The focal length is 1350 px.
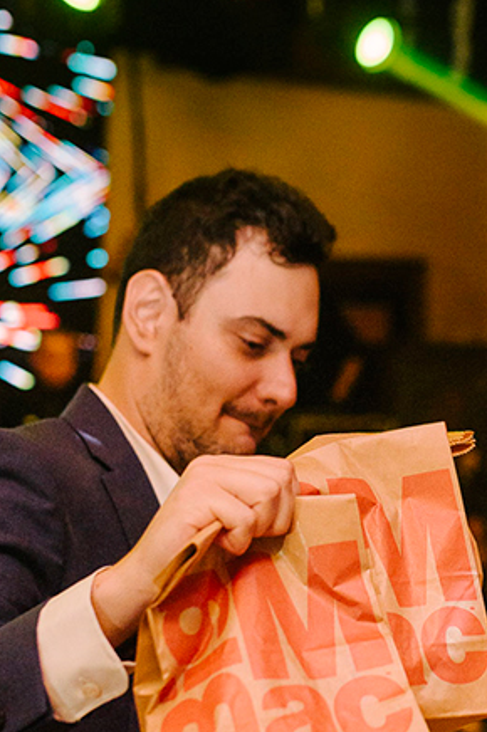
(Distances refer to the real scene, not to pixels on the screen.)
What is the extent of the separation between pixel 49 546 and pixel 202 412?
22 cm

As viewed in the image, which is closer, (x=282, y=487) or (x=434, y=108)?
(x=282, y=487)

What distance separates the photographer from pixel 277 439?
596cm

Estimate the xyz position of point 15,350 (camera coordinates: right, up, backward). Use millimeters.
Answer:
(-1100, 68, -6753)

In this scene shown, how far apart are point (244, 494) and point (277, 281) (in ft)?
1.21

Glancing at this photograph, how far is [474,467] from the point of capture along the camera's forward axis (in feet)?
16.1

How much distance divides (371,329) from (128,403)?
6.46 meters

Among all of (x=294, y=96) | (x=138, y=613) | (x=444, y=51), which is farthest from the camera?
(x=294, y=96)

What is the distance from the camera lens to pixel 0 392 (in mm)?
6649

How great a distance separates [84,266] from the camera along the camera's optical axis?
23.0ft

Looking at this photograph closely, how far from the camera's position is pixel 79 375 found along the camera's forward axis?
676 cm

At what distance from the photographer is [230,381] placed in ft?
4.33

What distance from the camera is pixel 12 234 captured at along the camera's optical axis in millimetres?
6855

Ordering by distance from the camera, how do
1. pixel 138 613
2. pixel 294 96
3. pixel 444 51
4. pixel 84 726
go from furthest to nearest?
pixel 294 96, pixel 444 51, pixel 84 726, pixel 138 613

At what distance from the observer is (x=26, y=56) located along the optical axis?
22.3ft

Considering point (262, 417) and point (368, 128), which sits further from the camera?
point (368, 128)

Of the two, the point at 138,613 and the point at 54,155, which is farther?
the point at 54,155

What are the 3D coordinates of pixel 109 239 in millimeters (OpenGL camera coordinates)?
(-666, 630, -7030)

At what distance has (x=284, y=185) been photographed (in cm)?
138

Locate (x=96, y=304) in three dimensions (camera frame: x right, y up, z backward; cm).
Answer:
(-74, 30, -704)

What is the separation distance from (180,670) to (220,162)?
646cm

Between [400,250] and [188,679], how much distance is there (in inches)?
280

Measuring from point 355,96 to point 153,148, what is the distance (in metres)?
1.36
